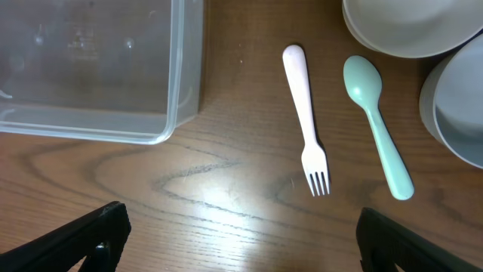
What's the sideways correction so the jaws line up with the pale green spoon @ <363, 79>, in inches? Around 4.8 in right.
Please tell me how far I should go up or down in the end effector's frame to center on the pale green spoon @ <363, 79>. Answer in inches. Go 0.8 in up.
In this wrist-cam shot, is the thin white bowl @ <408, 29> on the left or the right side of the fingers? Right, I think.
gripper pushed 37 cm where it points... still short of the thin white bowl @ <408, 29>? No
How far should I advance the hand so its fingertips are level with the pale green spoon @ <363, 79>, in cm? That'd be 17.1 cm.
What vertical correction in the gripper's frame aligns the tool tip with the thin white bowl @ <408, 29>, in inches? Shift 2.6 in up.
